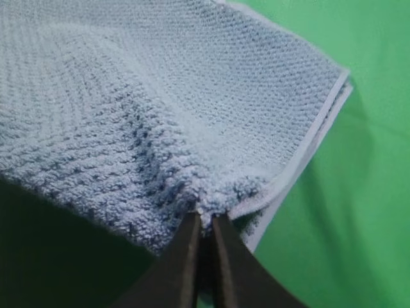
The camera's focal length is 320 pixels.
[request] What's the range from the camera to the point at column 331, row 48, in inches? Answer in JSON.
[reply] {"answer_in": 14.7}
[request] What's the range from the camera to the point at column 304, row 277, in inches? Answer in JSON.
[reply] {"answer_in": 11.6}
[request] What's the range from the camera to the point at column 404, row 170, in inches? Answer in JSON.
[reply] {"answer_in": 12.7}
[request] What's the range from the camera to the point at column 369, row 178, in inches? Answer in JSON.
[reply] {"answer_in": 12.7}
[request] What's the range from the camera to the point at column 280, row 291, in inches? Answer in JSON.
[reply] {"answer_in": 2.9}
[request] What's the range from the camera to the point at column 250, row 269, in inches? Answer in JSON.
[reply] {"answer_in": 3.2}
